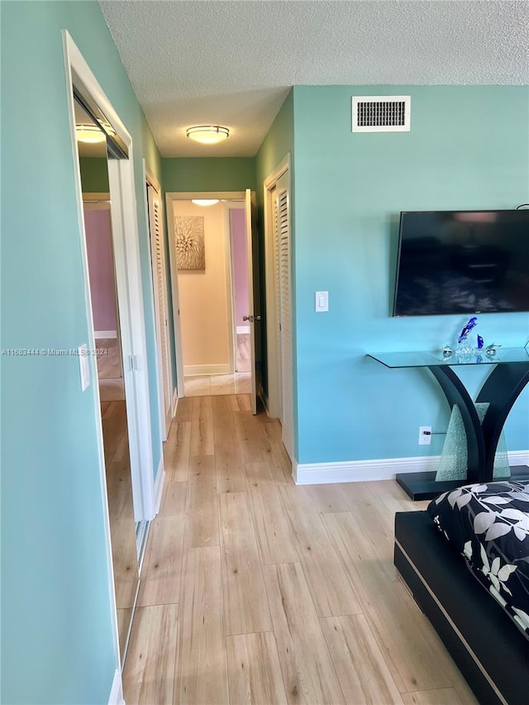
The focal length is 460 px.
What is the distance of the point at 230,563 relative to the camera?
7.61 ft

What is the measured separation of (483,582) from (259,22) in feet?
7.60

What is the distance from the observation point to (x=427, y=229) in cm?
274

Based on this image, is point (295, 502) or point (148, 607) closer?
point (148, 607)

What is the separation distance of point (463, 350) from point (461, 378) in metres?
0.24

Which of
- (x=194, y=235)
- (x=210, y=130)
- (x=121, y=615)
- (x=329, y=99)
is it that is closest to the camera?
(x=121, y=615)

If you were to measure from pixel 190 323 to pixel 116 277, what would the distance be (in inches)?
137

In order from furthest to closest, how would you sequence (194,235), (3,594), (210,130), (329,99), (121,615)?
(194,235), (210,130), (329,99), (121,615), (3,594)

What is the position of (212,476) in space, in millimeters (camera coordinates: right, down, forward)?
(-369, 886, 3270)

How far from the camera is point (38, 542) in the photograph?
94 centimetres

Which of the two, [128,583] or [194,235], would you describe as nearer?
[128,583]

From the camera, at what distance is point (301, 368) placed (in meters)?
2.96

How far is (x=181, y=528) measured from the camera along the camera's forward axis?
2637mm

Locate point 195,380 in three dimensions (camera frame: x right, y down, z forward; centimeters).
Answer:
(-89, 36, 589)

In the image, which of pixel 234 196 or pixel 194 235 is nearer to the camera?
pixel 234 196

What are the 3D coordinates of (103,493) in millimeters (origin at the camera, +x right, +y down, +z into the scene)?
(-538, 473, 1531)

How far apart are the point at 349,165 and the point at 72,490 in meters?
2.41

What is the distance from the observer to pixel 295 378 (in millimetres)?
3029

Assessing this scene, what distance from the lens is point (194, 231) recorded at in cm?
588

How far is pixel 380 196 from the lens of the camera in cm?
283

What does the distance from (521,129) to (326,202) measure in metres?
1.28

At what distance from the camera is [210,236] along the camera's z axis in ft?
19.4

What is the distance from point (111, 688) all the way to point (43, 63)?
185 cm
